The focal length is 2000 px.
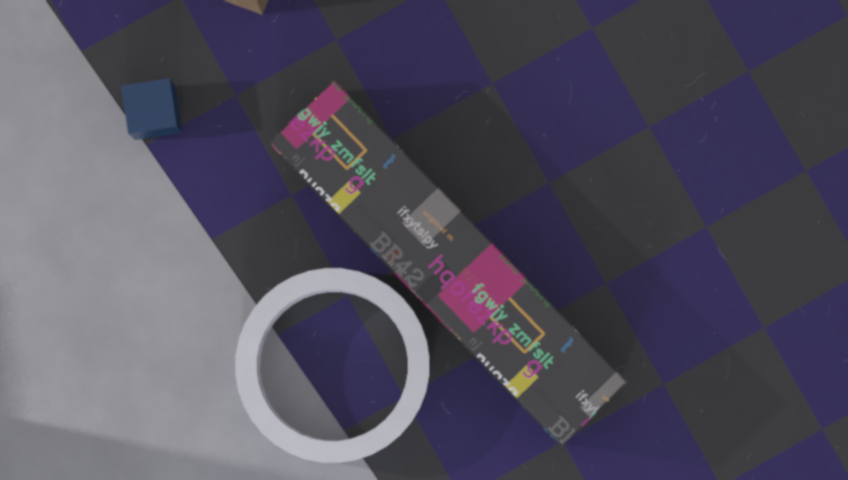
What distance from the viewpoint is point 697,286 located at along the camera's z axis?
1024 mm

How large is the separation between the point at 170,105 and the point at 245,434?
171 millimetres

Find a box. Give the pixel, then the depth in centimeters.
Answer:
[447,263], 98.7 centimeters

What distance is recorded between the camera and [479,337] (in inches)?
38.74

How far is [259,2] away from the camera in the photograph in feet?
3.313

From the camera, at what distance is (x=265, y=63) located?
1033 millimetres

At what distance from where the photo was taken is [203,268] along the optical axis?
3.360ft

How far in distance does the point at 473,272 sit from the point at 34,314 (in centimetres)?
22.8

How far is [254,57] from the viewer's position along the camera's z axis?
1033 mm

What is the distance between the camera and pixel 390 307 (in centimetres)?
99.9

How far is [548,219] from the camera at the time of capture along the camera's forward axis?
1027 mm

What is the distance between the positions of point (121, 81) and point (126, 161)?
42mm

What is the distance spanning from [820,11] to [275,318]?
1.061ft

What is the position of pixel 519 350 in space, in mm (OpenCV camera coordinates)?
(47, 54, 983)

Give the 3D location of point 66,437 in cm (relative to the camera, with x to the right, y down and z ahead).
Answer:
(-18.2, 10.1, 101.7)
